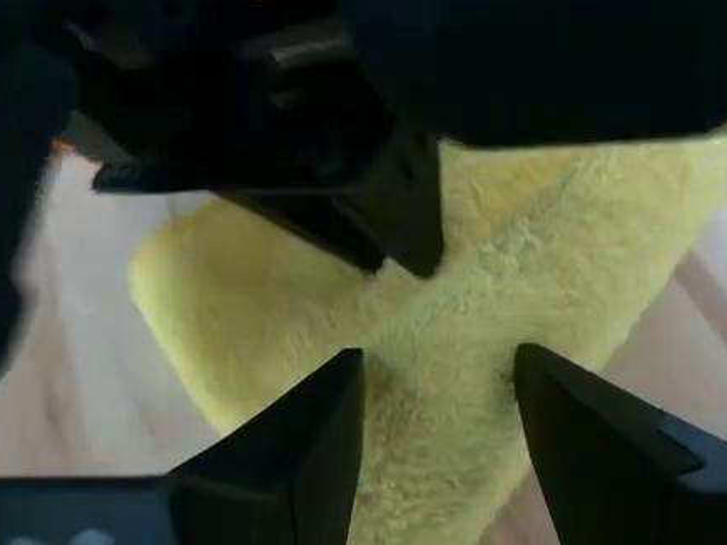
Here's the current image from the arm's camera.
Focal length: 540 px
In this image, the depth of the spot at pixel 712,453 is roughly 0.060 metres.
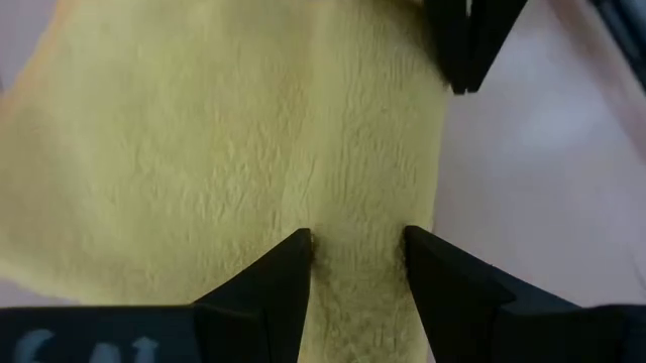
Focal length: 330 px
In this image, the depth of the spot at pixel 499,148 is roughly 0.144 metres.
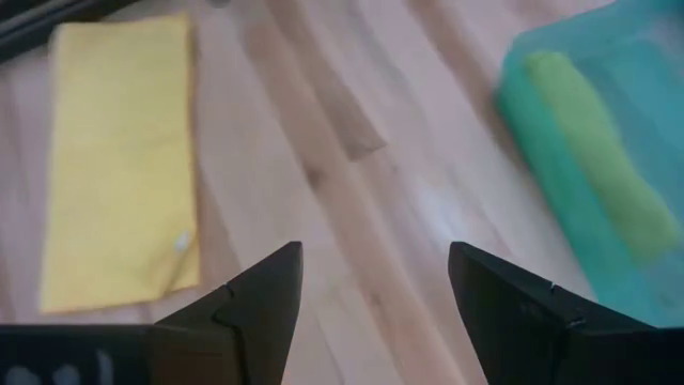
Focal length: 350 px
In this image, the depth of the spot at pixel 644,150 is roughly 0.313 metres.
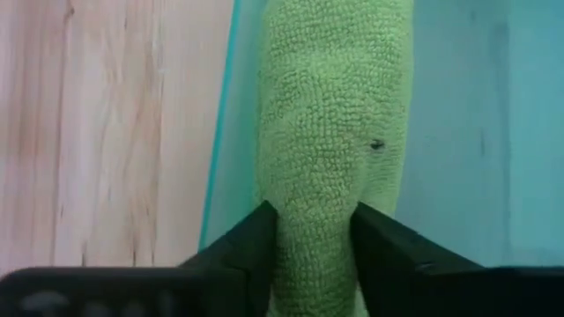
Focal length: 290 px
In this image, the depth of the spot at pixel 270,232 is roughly 0.083 metres.
